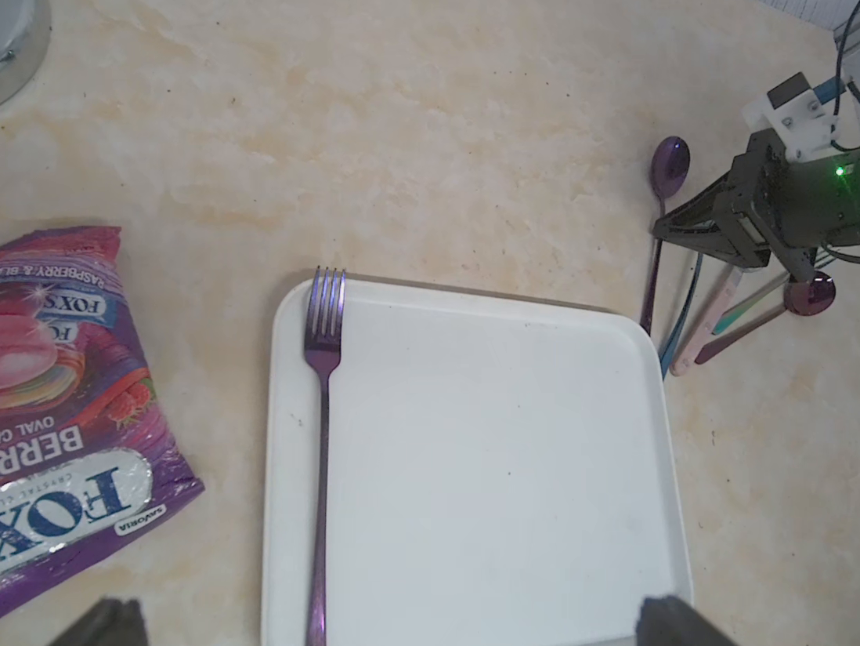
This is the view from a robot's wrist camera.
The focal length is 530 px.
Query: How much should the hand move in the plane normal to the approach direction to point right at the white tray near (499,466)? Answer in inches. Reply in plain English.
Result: The in-plane displacement from the gripper axis to the white tray near (499,466) amounts to 3.3 inches right and 6.0 inches down.
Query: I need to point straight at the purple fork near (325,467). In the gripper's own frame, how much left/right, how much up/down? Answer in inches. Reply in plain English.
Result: It's 1.0 inches left and 4.8 inches down in the gripper's frame.
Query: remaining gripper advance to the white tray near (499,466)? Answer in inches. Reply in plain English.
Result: About 8.0 inches along the axis.
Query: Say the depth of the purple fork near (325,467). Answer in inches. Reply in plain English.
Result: Maybe 11.8 inches.
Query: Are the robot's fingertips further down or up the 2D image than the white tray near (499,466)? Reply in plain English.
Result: The robot's fingertips are further down in the 2D image.
